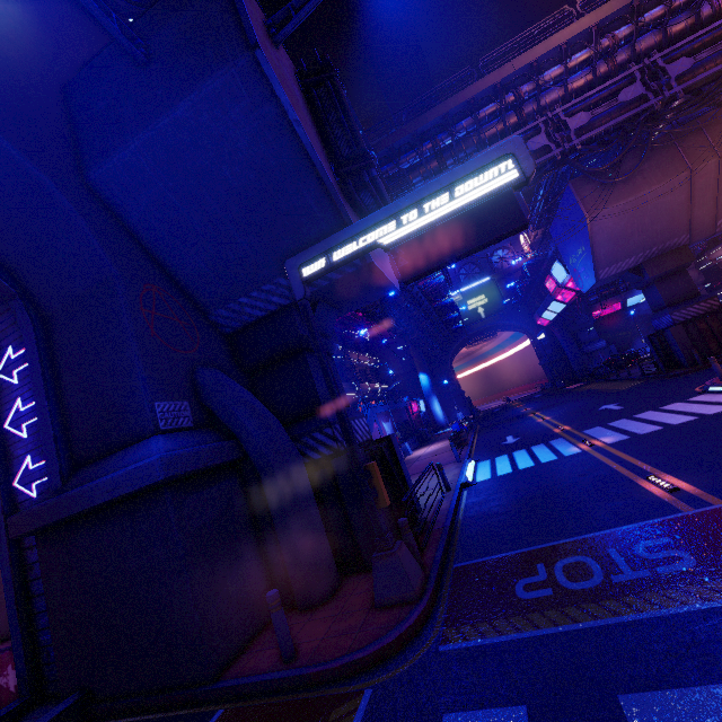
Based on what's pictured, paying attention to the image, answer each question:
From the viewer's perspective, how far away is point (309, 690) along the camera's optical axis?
5.35 metres

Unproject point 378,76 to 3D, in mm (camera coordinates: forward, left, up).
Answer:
(63594, -3080, 50179)

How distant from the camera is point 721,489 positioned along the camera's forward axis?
6883 mm

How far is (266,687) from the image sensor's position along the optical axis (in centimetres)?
565

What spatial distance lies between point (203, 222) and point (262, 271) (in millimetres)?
1779

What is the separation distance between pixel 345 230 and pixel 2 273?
26.6 feet

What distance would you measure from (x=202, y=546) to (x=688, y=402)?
18182 millimetres

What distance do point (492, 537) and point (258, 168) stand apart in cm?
1008

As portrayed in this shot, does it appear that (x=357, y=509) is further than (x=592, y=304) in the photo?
No

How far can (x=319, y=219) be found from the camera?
8.91m

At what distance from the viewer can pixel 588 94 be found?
65.8 ft

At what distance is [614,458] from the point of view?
11.0 m

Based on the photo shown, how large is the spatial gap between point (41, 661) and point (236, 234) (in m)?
10.7

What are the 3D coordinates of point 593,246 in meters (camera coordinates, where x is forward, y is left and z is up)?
(23.81, -15.37, 7.55)

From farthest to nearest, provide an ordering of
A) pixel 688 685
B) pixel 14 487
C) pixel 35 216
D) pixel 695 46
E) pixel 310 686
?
pixel 695 46, pixel 14 487, pixel 35 216, pixel 310 686, pixel 688 685

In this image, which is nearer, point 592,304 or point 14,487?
point 14,487

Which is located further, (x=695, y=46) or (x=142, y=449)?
(x=695, y=46)

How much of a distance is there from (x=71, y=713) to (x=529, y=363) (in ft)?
226

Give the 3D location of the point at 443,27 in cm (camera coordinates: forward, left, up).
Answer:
(6731, -1546, 6216)

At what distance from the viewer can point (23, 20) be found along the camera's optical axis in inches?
336

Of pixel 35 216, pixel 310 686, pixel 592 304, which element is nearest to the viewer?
pixel 310 686

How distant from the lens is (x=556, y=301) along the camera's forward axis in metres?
38.6

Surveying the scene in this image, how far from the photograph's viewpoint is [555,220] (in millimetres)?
27797
